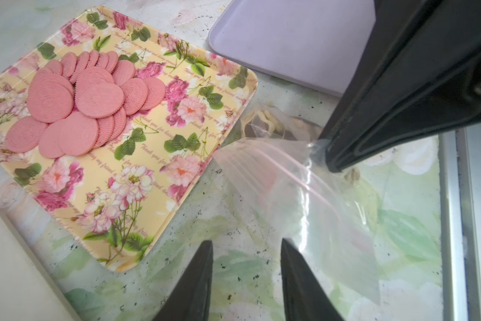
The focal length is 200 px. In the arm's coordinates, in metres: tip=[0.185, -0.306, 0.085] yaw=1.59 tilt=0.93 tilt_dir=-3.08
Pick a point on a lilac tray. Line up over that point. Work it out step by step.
Lilac tray: pixel (294, 26)
Spot straight below the gripper: (255, 249)
Gap right in the picture ≈ 0.060 m
Gap up in the picture ≈ 0.256 m
Picture right, in the arm's axes = (cos(yaw), sin(yaw)) = (cos(1.59), sin(1.59)) = (-0.019, 1.000)
Picture up, in the arm's axes = (-sin(yaw), cos(yaw)) = (-1.000, -0.019)
Move = gap right × picture right + gap up × picture up = 0.060 × (-0.019, 1.000) + 0.256 × (-1.000, -0.019) = (-0.257, 0.055) m
Goal = tip + move = (0.185, -0.306) + (-0.257, 0.055) = (-0.072, -0.251) m
Length of the move = √((-0.257)² + 0.055²) = 0.263 m
Lined up to begin with (within 0.02 m)? 0.263 ≥ 0.02, so no
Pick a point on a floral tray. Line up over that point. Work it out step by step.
Floral tray: pixel (113, 193)
Spot straight below the gripper: (255, 249)
Gap right in the picture ≈ -0.133 m
Gap up in the picture ≈ 0.046 m
Picture right, in the arm's axes = (cos(yaw), sin(yaw)) = (cos(1.59), sin(1.59)) = (-0.019, 1.000)
Picture up, in the arm's axes = (-sin(yaw), cos(yaw)) = (-1.000, -0.019)
Move = gap right × picture right + gap up × picture up = -0.133 × (-0.019, 1.000) + 0.046 × (-1.000, -0.019) = (-0.043, -0.134) m
Goal = tip + move = (0.185, -0.306) + (-0.043, -0.134) = (0.142, -0.440) m
Length of the move = √((-0.043)² + (-0.134)²) = 0.141 m
Lined up to begin with (within 0.02 m)? 0.141 ≥ 0.02, so no
